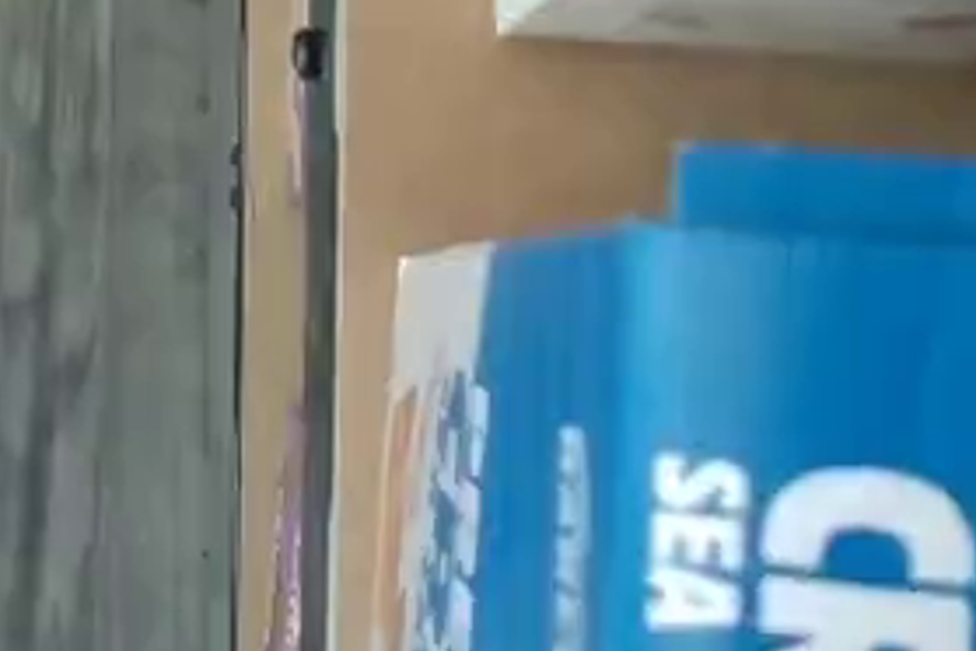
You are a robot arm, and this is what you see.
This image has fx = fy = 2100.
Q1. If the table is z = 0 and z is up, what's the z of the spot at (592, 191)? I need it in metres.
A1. roughly 0.000 m

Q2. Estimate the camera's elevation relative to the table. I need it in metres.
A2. roughly 0.319 m

